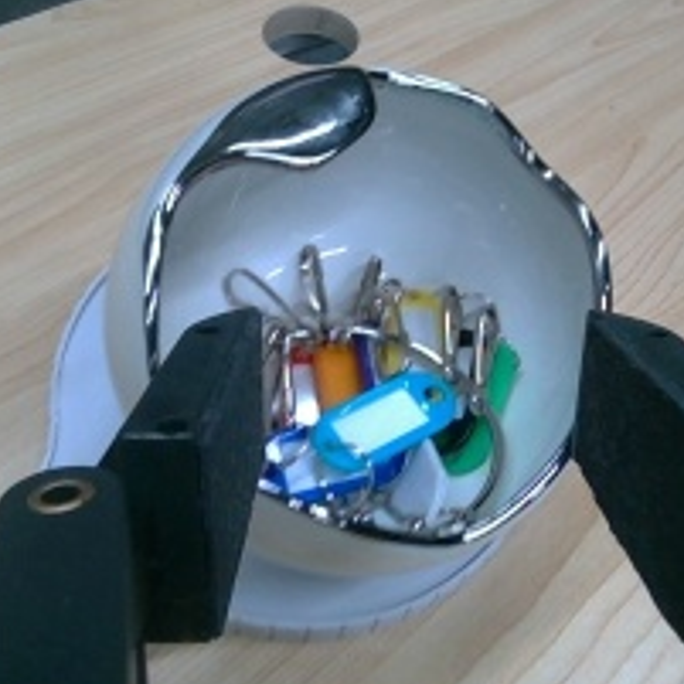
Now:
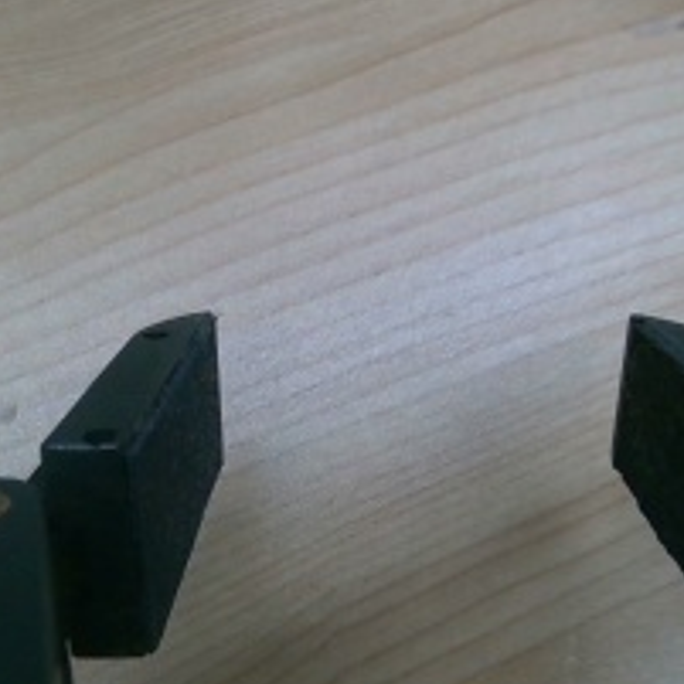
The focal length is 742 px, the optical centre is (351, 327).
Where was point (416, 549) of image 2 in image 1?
out of view
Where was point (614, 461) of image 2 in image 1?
on the gripper
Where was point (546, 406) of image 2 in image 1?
out of view
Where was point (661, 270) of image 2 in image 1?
out of view
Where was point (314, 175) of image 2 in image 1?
out of view
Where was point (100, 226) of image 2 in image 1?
out of view
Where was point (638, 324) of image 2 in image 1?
on the gripper
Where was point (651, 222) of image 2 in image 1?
out of view
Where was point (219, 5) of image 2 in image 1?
out of view
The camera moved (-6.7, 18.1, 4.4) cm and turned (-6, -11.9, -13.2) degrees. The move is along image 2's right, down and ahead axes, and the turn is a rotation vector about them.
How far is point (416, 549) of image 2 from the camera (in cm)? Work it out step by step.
Match in image 1: out of view, so can't triangulate
Depth by eye ≈ 11.2 cm
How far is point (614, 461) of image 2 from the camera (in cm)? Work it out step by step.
Match in image 1: it moves with the camera, so can't triangulate
Depth by eye ≈ 11.9 cm
